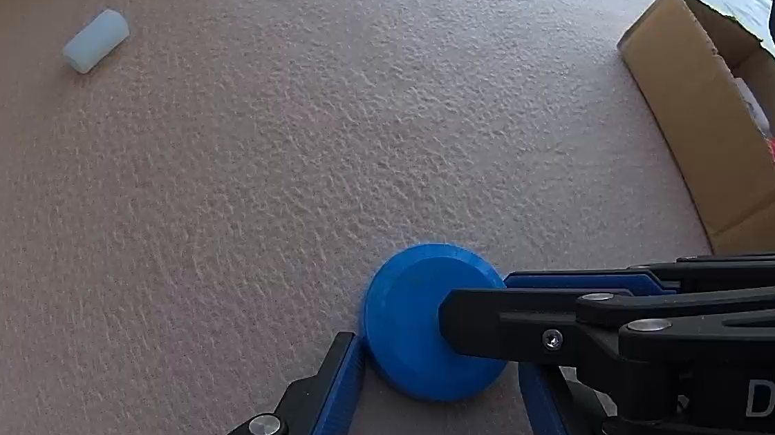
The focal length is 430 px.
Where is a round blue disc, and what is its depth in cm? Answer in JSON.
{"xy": [399, 326], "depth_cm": 12.5}
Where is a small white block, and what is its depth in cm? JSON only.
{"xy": [108, 30], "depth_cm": 13.6}
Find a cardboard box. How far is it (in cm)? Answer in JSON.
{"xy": [684, 52], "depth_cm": 22.3}
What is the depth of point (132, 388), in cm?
10.0
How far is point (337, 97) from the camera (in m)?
0.172
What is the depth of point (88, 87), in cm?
13.0
